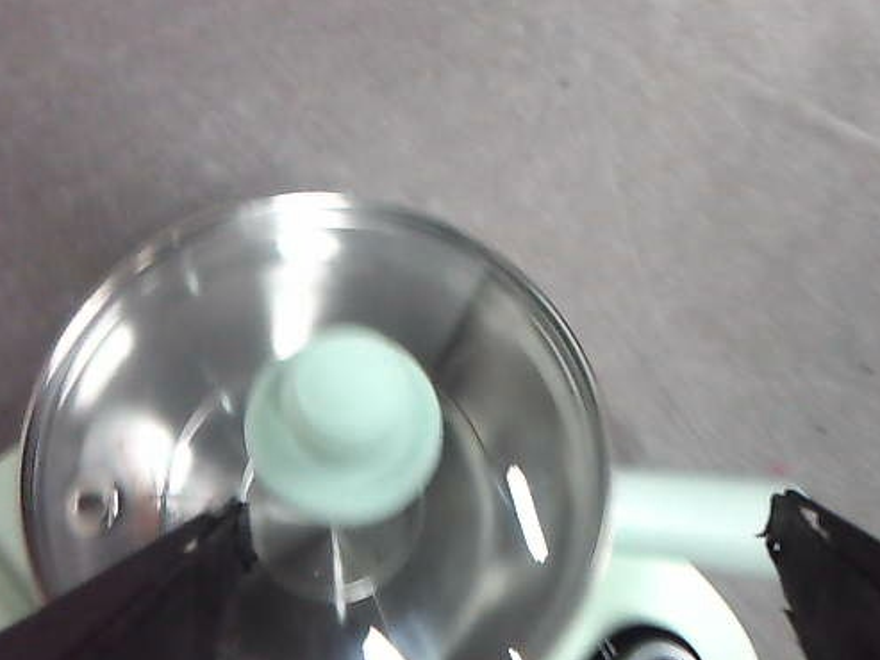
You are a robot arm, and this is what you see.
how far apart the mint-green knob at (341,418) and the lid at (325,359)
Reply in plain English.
Roughly 1.5 centimeters in a straight line.
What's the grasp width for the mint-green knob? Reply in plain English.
About 4.7 centimeters, judging by the image.
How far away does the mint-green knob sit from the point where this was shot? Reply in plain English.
I'd estimate 18.8 centimeters.
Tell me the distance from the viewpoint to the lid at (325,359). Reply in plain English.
It's 19.2 centimeters away.
